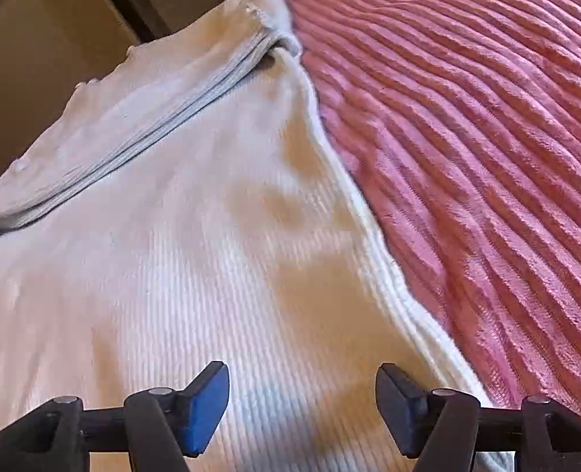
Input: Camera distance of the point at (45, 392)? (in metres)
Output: About 0.224 metres.
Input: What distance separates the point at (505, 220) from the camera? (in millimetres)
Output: The camera is 176 millimetres from the point at (505, 220).
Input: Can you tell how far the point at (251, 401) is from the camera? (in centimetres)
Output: Roughly 17.1 centimetres from the viewpoint.
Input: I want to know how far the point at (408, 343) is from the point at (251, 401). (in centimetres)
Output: About 6.9 centimetres, straight-line.
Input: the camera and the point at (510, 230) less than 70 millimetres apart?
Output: No.
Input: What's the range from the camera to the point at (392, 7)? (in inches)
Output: Somewhere near 12.5 inches.
